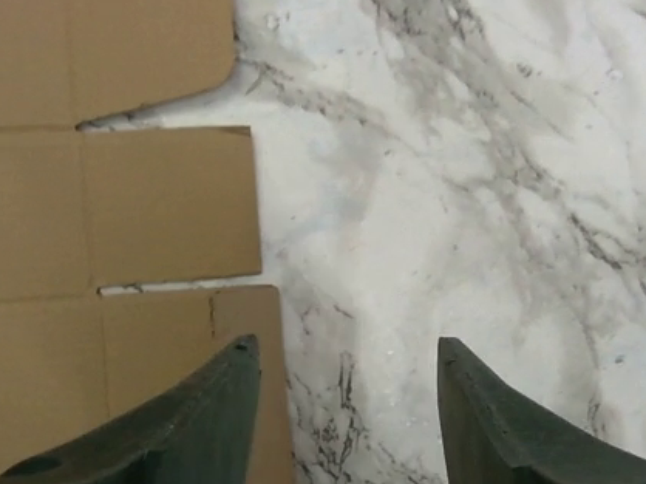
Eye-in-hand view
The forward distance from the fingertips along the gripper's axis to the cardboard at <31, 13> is 12.9 cm.
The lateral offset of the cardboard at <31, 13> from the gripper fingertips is 11.6 cm left.
